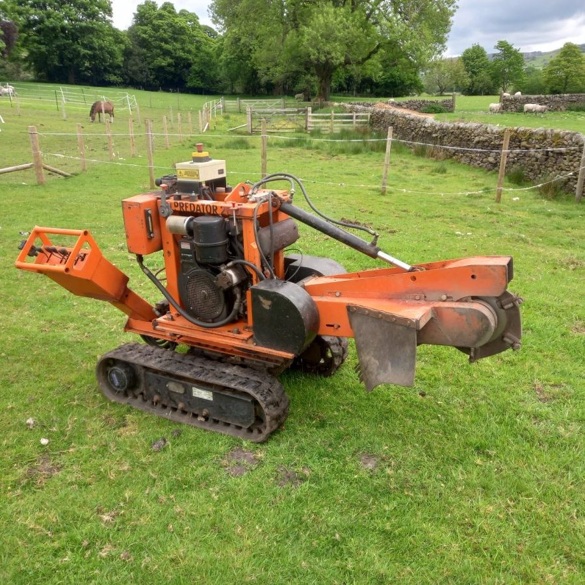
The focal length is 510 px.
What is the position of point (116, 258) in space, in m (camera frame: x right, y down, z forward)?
(-2.92, -0.56, 8.42)

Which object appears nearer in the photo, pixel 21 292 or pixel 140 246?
pixel 140 246

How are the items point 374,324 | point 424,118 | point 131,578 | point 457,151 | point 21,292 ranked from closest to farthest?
point 131,578
point 374,324
point 21,292
point 457,151
point 424,118

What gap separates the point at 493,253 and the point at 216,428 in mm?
6295

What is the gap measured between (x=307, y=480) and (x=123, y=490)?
1349 millimetres

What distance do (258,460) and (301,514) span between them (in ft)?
2.11

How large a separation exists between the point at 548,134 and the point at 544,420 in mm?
11700

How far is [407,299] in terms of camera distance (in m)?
3.75

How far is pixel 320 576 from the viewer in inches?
120

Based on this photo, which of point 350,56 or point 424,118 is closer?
point 424,118

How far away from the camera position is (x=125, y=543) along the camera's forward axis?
10.7 feet

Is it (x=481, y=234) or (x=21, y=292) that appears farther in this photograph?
(x=481, y=234)

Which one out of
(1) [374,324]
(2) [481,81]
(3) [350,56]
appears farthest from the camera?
(2) [481,81]

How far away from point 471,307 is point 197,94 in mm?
68657

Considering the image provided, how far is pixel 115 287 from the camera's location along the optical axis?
4777 mm

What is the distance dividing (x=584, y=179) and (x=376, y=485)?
11191 millimetres

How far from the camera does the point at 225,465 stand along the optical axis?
13.0 feet

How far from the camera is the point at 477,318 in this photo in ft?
11.1

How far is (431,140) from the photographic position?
67.6 feet

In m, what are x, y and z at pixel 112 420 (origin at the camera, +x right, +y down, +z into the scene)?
(-1.59, 1.13, 4.51)

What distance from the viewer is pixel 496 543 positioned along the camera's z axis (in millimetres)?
3283

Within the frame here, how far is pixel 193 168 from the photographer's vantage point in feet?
14.4

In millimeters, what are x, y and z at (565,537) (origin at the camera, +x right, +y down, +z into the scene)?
(1772, 1594, 3312)
